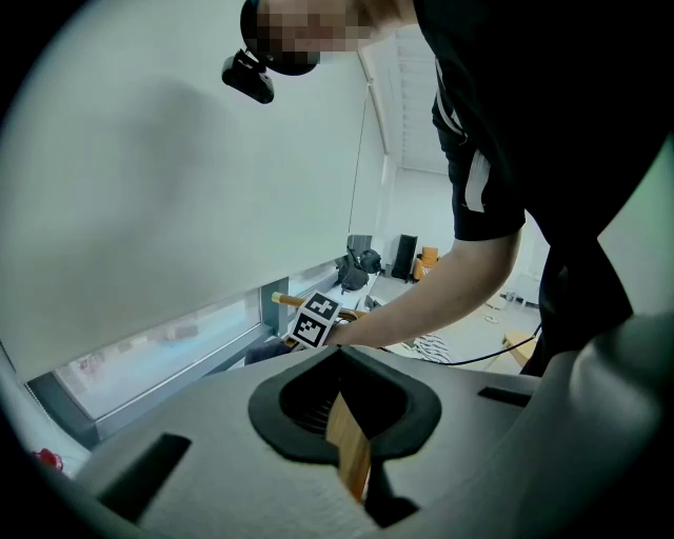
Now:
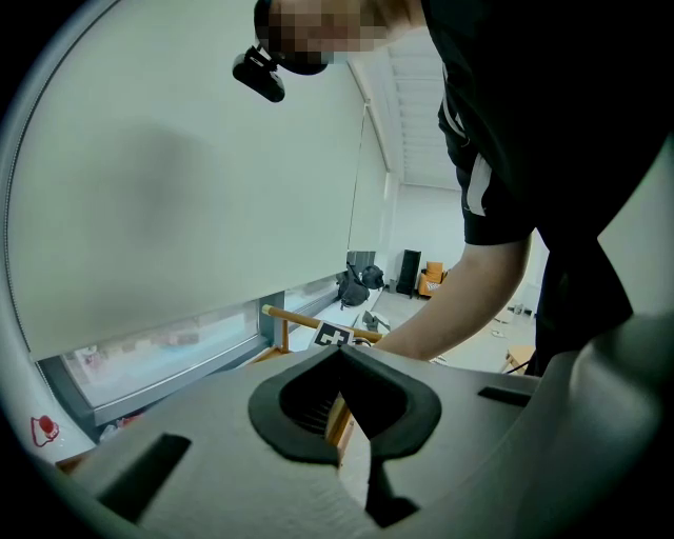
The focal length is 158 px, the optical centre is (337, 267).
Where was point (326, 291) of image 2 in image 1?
[325, 275]
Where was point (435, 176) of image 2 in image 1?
[433, 161]
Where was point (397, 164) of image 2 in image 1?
[396, 147]
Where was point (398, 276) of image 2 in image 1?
[394, 260]
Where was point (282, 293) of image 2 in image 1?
[286, 279]
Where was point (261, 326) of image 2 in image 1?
[264, 314]
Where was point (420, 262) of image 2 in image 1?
[416, 247]
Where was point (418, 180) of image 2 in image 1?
[416, 164]
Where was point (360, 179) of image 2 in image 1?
[361, 160]
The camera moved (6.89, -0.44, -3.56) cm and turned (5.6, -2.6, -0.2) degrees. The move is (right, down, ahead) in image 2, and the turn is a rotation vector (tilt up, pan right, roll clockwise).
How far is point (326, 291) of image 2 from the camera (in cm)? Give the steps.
In image 1: (325, 275)
Lens distortion: small
Corrected for the turn = (325, 275) rotated by (-5.6, 2.6, 0.2) degrees = (332, 291)
Disparity in x = 332 - 326 = 6 px, too small to triangulate
Depth by eye ≈ 163.7 cm
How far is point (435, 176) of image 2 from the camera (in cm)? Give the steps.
In image 1: (433, 161)
Lens distortion: too large to triangulate
Depth by eye ≈ 323.9 cm
